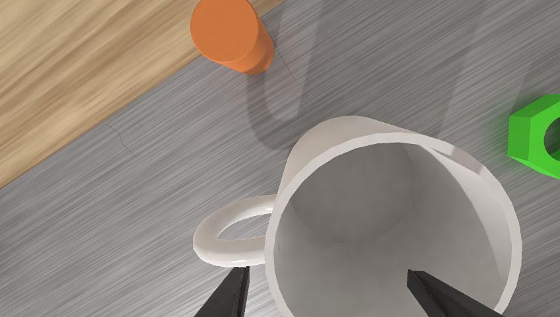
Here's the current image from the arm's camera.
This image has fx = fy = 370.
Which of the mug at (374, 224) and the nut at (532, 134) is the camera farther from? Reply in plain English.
The mug is further.
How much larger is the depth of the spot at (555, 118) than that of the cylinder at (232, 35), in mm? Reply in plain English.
By about 47 mm.
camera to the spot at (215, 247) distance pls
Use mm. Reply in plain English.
The spot at (215, 247) sits about 138 mm away.
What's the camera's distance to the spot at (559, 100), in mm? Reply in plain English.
It's roughly 188 mm from the lens.
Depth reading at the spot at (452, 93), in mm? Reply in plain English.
About 209 mm from the camera.
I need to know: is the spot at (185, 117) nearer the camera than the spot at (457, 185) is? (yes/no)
No.
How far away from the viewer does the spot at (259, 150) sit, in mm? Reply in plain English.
It's about 221 mm away.
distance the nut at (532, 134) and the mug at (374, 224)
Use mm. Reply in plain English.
I get 94 mm.
